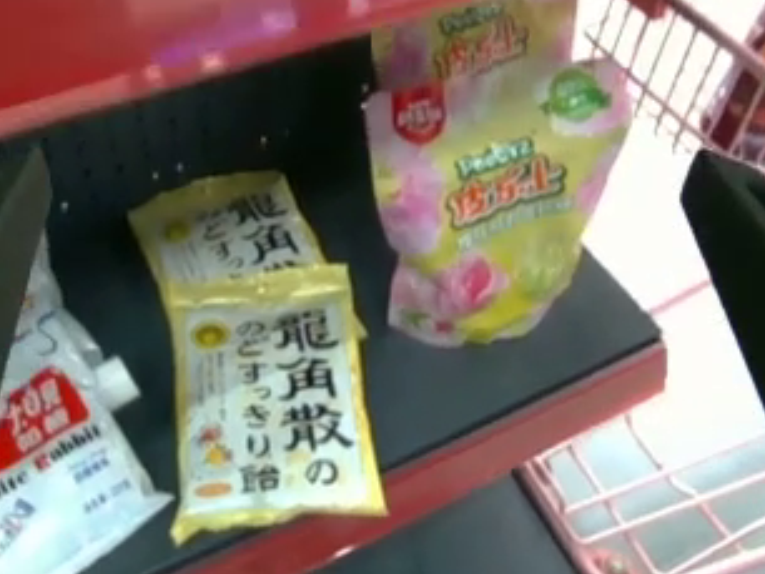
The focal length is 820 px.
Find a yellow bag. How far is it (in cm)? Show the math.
Pixel: (274, 434)
Opposite edges: (180, 413), (361, 388)
Size in the image = sqrt((361 - 180)^2 + (413 - 388)^2) = 183 px
Physical size ≈ 12.2 cm
Depth = focal length * physical size / size in the image = 820 * 12.2 / 183 = 54.7 cm
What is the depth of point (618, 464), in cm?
108.0
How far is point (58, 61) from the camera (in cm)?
20.1
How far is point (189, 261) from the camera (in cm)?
63.9
